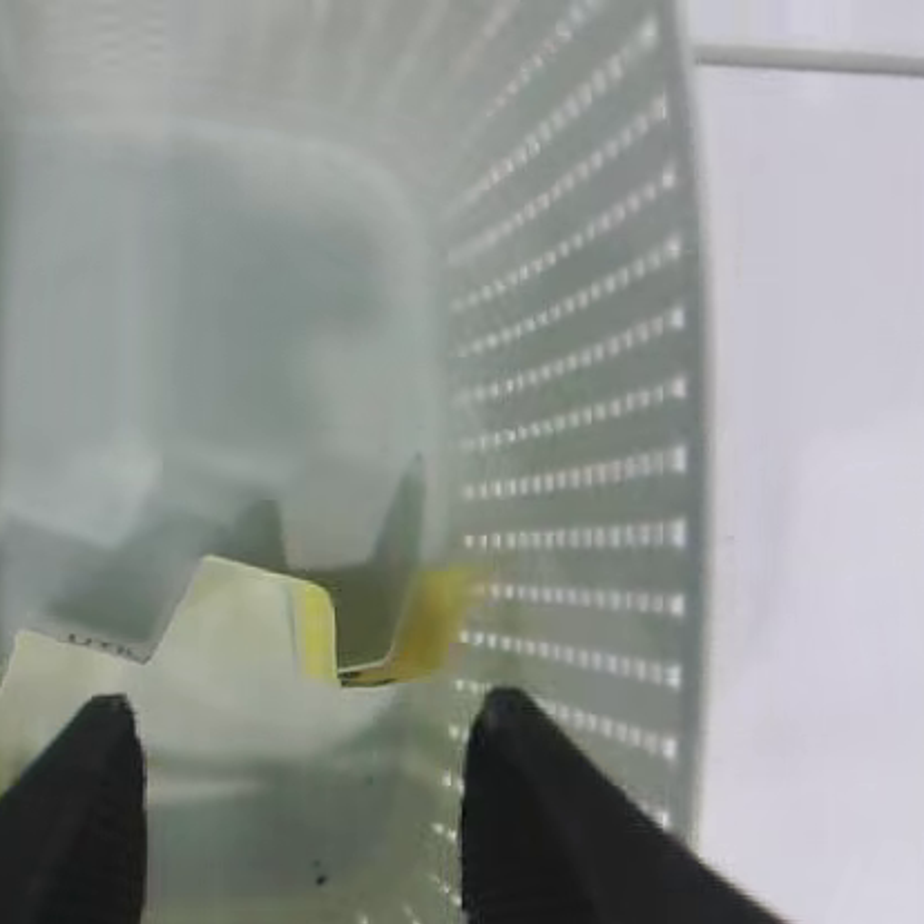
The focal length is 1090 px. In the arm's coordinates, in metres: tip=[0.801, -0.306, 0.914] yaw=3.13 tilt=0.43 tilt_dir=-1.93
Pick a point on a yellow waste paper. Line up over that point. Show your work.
Yellow waste paper: at (242, 637)
Where the gripper would land: (202, 591)
Offset right in the picture: about 0.009 m
Offset up in the picture: about -0.010 m
Picture right, in the arm's axes = (cos(yaw), sin(yaw)) = (cos(3.13), sin(3.13)) = (-1.000, 0.012)
Picture up, in the arm's axes = (-sin(yaw), cos(yaw)) = (-0.012, -1.000)
Move = offset right * picture right + offset up * picture up = 0.009 * (-1.000, 0.012) + (-0.010) * (-0.012, -1.000) = (-0.009, 0.010) m
New position = tip + move = (0.801, -0.306) + (-0.009, 0.010) = (0.792, -0.296) m
Distance to move = sqrt((-0.009)^2 + 0.010^2) = 0.013 m
Lined up to begin with (within 0.02 m)? 0.013 < 0.02, so yes
